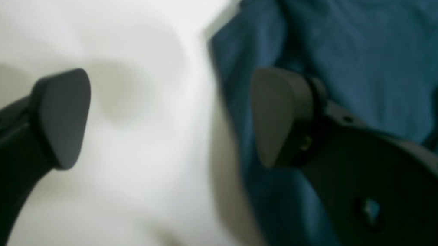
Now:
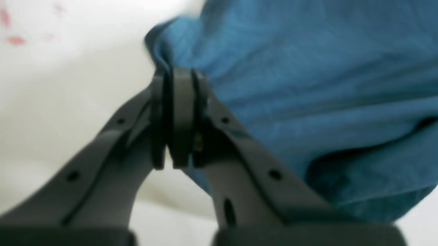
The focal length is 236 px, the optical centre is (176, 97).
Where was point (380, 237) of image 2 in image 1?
on the gripper
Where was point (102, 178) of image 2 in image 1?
on the gripper
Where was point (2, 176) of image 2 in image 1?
out of view
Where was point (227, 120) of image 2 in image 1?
on the gripper
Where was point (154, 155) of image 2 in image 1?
on the gripper
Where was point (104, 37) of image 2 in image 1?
out of view
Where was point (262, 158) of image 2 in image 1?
on the gripper
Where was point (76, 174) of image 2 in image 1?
on the gripper
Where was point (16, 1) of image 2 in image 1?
out of view
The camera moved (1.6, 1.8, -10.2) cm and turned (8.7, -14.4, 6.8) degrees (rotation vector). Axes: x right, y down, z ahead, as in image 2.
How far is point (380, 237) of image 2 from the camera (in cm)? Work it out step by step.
In image 1: it moves with the camera, so can't triangulate
Depth by eye: about 4.0 cm
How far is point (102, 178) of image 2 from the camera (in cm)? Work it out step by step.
In image 1: it moves with the camera, so can't triangulate
Depth by eye: about 6.3 cm
